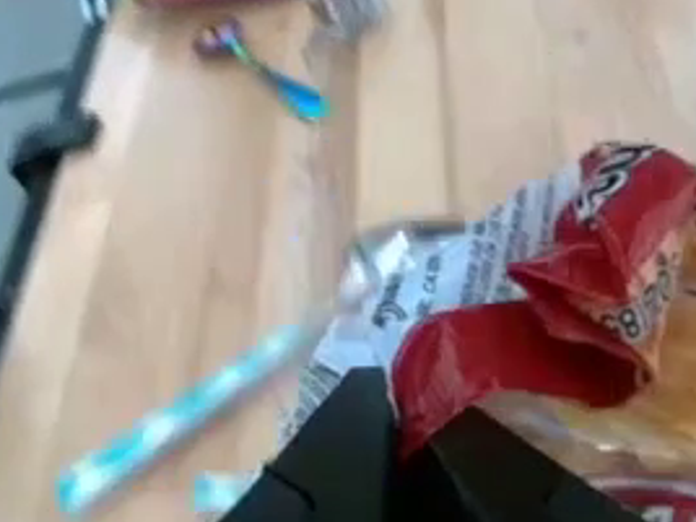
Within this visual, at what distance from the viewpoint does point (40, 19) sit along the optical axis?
240.3 cm

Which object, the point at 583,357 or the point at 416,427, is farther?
the point at 583,357

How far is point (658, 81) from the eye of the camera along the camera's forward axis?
0.373 meters

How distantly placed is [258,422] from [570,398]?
0.798 feet

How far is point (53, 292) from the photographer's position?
1.385ft

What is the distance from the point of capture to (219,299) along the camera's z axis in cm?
38.2

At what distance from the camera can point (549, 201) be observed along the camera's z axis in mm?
120

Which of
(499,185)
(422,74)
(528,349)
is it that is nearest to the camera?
(528,349)

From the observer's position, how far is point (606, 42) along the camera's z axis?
398 mm

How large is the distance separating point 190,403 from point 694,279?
25.1 cm

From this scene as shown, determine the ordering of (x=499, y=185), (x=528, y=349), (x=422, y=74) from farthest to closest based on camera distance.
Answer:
(x=422, y=74)
(x=499, y=185)
(x=528, y=349)

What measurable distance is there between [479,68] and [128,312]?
0.207 m

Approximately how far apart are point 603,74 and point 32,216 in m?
0.310

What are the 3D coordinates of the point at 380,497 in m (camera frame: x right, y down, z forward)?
(0.003, 0.020, 0.070)

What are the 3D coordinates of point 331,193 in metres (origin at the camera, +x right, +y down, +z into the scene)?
(-0.009, -0.032, 0.398)

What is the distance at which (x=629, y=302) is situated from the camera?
4.26 inches

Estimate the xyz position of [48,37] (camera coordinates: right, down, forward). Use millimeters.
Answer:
(-852, -632, 2328)

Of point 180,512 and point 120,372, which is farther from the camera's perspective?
point 120,372

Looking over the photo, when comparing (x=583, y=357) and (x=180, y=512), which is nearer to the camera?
(x=583, y=357)

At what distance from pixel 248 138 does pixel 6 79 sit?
6.826ft

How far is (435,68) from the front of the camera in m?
0.426

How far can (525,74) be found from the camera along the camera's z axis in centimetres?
40.2
